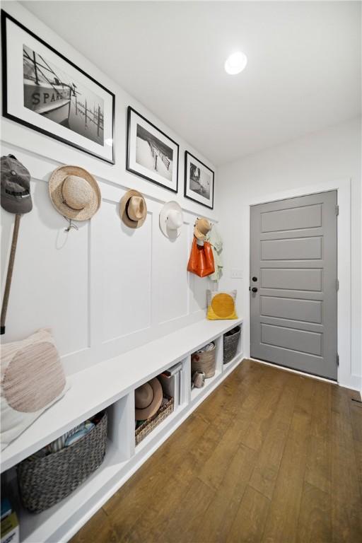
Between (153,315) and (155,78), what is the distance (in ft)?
6.37

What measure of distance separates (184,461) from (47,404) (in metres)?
0.89

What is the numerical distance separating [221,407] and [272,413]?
407 mm

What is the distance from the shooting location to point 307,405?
5.73 feet

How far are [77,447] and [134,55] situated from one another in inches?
94.6

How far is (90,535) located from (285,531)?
876mm

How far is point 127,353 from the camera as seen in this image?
1632 mm

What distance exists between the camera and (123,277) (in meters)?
1.64

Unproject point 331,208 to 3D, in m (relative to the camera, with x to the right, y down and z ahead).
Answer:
(1.55, -0.65, 2.10)

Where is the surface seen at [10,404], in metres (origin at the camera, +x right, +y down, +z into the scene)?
(-0.69, 0.54, 0.82)

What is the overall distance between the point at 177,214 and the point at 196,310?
1167 mm

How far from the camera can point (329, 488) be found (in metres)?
1.10

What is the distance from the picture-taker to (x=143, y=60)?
1443 millimetres

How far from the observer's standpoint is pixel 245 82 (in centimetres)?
160

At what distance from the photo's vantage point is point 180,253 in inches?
87.8

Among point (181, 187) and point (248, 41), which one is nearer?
point (248, 41)

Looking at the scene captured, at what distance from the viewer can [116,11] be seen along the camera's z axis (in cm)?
117

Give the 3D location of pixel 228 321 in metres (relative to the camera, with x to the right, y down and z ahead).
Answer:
(0.57, 0.61, 2.48)

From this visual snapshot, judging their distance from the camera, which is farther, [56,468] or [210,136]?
[210,136]

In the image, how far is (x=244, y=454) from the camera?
129cm

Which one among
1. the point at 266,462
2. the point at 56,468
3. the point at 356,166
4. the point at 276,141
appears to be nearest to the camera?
the point at 56,468

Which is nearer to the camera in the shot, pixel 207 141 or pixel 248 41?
pixel 248 41

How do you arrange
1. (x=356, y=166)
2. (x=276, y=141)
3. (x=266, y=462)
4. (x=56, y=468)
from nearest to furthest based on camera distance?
(x=56, y=468) < (x=266, y=462) < (x=356, y=166) < (x=276, y=141)
